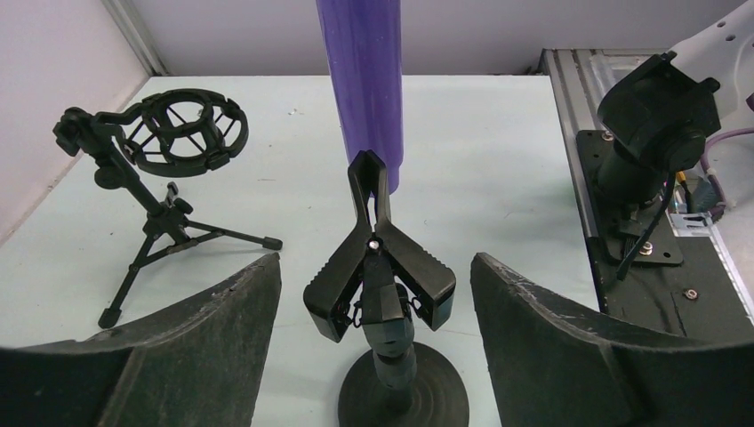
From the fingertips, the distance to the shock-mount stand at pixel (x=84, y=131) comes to 28.9 cm.
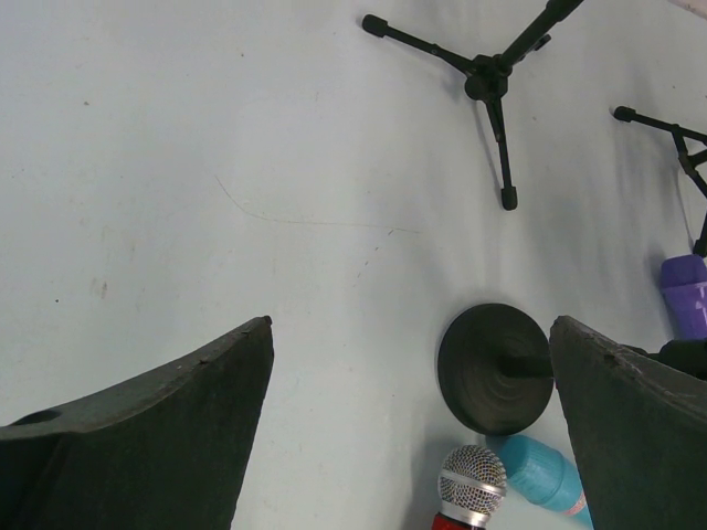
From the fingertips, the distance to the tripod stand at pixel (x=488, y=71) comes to 34.4 cm.
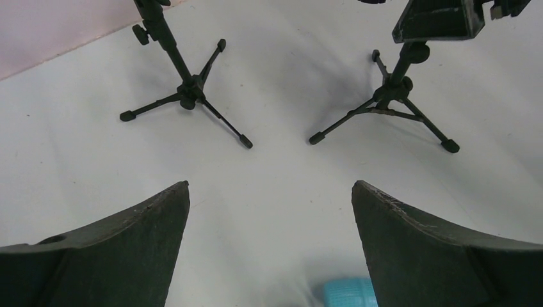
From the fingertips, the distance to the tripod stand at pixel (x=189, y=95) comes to 30.1 cm.
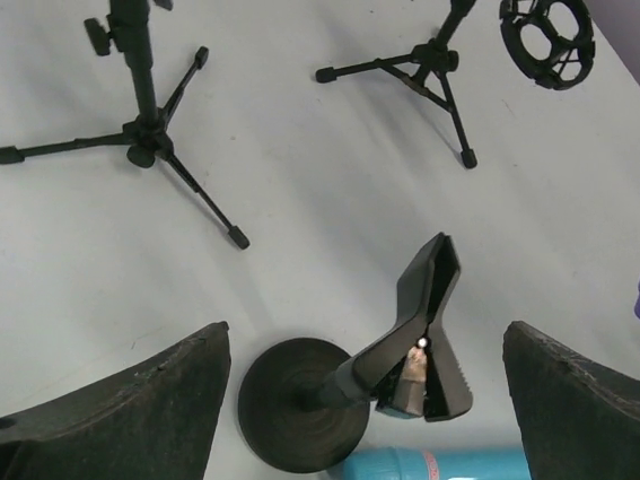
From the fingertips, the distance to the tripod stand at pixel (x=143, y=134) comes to 34.3 cm.
